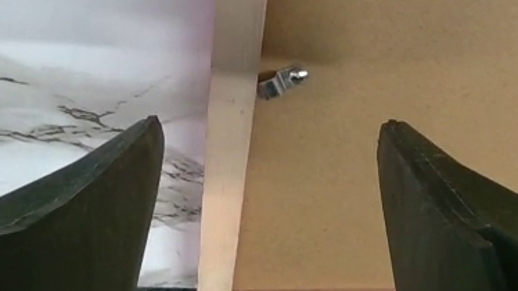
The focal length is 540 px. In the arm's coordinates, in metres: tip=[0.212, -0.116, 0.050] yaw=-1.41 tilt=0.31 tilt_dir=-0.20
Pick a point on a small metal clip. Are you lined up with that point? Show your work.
Small metal clip: pixel (273, 83)
Where the gripper would land: (265, 63)
Error right in the image ≈ 0.003 m
Error up in the image ≈ -0.008 m
Image right, in the arm's axes = (cos(yaw), sin(yaw)) = (cos(-1.41), sin(-1.41)) = (0.160, -0.987)
Image up, in the arm's axes = (-sin(yaw), cos(yaw)) = (0.987, 0.160)
Move = error right · image right + error up · image up = 0.003 · (0.160, -0.987) + (-0.008) · (0.987, 0.160) = (-0.007, -0.004) m
Target = tip + move = (0.212, -0.116) + (-0.007, -0.004) = (0.205, -0.120) m
Distance to move = √((-0.007)² + (-0.004)²) = 0.008 m
Lined up (within 0.02 m)? 0.008 < 0.02, so yes
